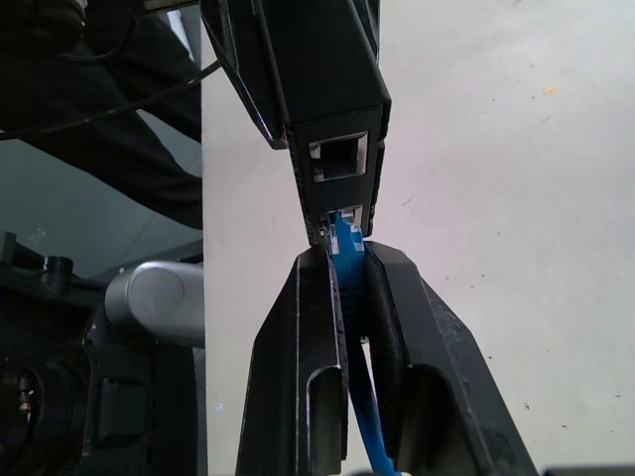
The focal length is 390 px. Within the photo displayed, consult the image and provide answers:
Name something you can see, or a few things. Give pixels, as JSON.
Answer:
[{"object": "blue Ethernet cable", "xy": [346, 260]}]

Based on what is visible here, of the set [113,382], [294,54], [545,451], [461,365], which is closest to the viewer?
[461,365]

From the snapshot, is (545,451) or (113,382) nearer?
(545,451)

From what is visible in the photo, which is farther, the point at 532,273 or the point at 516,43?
the point at 516,43

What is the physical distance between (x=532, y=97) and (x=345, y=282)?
0.23m

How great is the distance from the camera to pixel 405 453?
6.5 cm

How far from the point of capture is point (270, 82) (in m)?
0.08

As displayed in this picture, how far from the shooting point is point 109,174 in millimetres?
848

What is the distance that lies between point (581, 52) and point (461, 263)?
0.530 ft

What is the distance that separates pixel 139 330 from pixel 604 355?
0.38 meters

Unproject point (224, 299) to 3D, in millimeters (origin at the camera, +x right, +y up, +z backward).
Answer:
(-49, -35, -218)

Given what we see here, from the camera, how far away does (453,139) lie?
25.0cm

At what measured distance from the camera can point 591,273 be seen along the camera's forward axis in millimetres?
193

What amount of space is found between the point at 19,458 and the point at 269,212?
26.3cm

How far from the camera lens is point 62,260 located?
565 mm

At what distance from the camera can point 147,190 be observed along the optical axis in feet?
2.98

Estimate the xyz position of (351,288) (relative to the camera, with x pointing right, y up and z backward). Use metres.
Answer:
(0.009, -0.011, -0.087)

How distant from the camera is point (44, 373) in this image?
311mm
